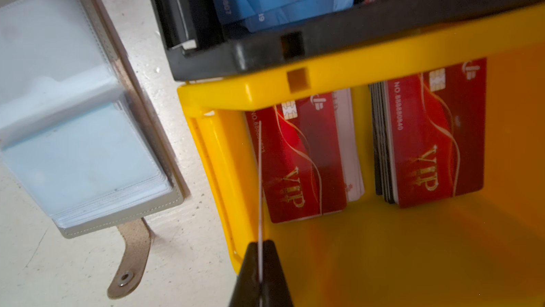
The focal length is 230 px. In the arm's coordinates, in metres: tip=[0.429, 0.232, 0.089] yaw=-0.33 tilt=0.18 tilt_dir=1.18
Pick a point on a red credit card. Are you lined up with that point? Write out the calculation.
Red credit card: at (435, 116)
Spot straight below the gripper: (259, 195)
Offset right in the image: about 0.103 m
Offset up in the image: about 0.041 m
Image right, in the arm's axes = (cos(yaw), sin(yaw)) = (cos(-0.33), sin(-0.33)) = (0.946, -0.324)
Image up, in the arm's axes = (-sin(yaw), cos(yaw)) = (0.324, 0.946)
Move = offset right * image right + offset up * image up = 0.103 * (0.946, -0.324) + 0.041 * (0.324, 0.946) = (0.111, 0.005) m
Goal = tip + move = (0.429, 0.232) + (0.111, 0.005) = (0.540, 0.237) m
Length of the move = sqrt(0.111^2 + 0.005^2) = 0.111 m
Lined up (within 0.02 m)? 0.111 >= 0.02, so no
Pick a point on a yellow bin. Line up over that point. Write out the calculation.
Yellow bin: at (496, 253)
Spot straight below the gripper: (259, 195)
Offset right in the image: about 0.120 m
Offset up in the image: about -0.016 m
Image right, in the arm's axes = (cos(yaw), sin(yaw)) = (cos(-0.33), sin(-0.33)) = (0.946, -0.324)
Image up, in the arm's axes = (-sin(yaw), cos(yaw)) = (0.324, 0.946)
Move = offset right * image right + offset up * image up = 0.120 * (0.946, -0.324) + (-0.016) * (0.324, 0.946) = (0.108, -0.054) m
Goal = tip + move = (0.429, 0.232) + (0.108, -0.054) = (0.537, 0.178) m
Length of the move = sqrt(0.108^2 + (-0.054)^2) = 0.121 m
Lined up before the move (within 0.02 m)? 0.121 >= 0.02, so no
